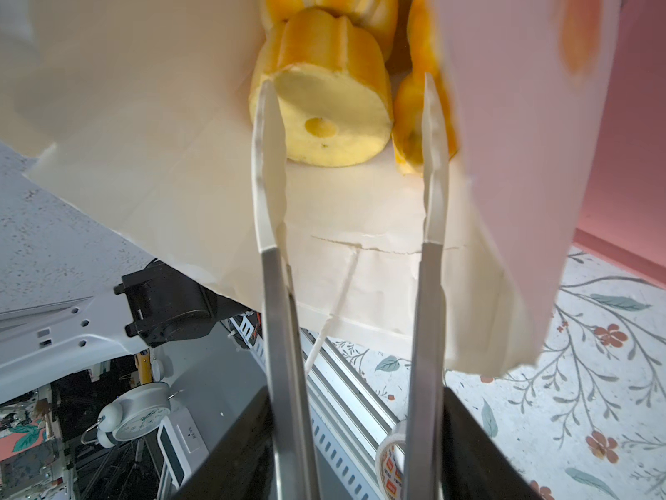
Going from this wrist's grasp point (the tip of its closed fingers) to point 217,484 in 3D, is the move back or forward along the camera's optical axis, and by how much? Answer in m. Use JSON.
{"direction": "back", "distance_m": 0.033}

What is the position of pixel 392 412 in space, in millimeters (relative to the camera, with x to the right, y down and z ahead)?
(64, 161, 295)

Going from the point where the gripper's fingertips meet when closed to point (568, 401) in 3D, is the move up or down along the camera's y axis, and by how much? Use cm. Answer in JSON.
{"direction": "down", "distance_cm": 5.5}

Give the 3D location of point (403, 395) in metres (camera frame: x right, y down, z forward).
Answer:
(0.074, 0.139, 0.284)

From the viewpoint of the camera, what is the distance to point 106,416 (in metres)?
0.608

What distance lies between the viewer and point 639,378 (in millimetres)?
164

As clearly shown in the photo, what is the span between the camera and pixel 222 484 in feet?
0.203

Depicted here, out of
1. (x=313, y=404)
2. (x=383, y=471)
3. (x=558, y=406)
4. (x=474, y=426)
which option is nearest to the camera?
(x=474, y=426)

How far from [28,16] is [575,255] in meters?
0.290

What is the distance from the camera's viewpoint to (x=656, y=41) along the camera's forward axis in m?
0.139

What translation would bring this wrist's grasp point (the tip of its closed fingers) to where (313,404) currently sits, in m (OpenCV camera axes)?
(-0.031, 0.142, 0.280)

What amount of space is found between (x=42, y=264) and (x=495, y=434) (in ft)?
2.406

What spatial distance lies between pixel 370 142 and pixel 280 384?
0.380 ft

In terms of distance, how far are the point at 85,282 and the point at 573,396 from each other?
79.3 cm

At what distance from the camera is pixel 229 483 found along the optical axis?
64 millimetres

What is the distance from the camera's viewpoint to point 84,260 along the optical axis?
1.922 ft

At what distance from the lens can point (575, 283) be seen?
181 millimetres

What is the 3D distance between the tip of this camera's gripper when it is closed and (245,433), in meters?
0.037

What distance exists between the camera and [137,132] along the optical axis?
0.437ft

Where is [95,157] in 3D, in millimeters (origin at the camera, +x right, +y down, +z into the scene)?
(-98, -37, 125)

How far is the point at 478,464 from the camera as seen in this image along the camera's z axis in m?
0.061

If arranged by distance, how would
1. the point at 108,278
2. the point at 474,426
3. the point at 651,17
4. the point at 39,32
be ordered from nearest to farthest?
the point at 474,426 → the point at 39,32 → the point at 651,17 → the point at 108,278

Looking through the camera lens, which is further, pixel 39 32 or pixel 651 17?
pixel 651 17

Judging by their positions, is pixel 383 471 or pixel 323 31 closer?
pixel 323 31

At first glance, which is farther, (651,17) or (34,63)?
(651,17)

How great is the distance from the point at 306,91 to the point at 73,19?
3.25 inches

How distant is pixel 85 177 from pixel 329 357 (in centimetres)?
29.1
